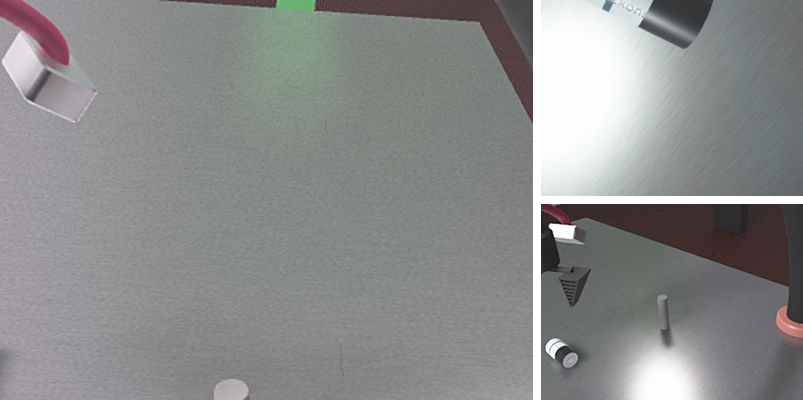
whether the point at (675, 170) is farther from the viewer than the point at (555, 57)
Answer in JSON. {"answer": true}
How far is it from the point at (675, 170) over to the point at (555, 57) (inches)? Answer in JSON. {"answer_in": 4.9}
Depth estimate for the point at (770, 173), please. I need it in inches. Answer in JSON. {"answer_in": 11.5}
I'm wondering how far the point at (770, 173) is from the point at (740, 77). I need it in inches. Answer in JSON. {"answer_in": 3.6}
